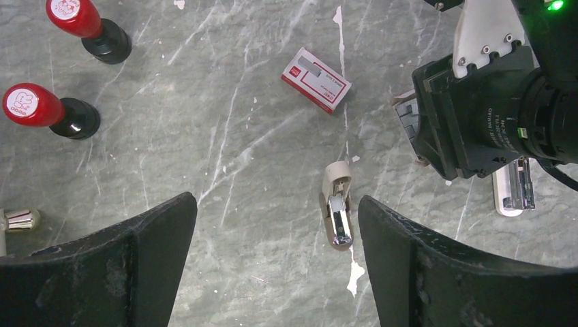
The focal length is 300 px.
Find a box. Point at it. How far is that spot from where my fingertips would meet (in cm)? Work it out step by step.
Where the fingertips would meet: at (276, 200), depth ~ 14.9 cm
Box: at (307, 74), depth ~ 31.5 cm
Ahead = object depth - fingertip depth = 31.5 - 14.9 = 16.6 cm
Right of the fingertips ~ 2.7 cm
Down from the fingertips ~ -11.5 cm
Total distance = sqrt(ahead**2 + right**2 + down**2) = sqrt(16.6**2 + 2.7**2 + (-11.5)**2) = 20.4 cm
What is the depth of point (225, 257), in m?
0.315
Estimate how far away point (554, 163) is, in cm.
18.9
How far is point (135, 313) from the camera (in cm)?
9.0
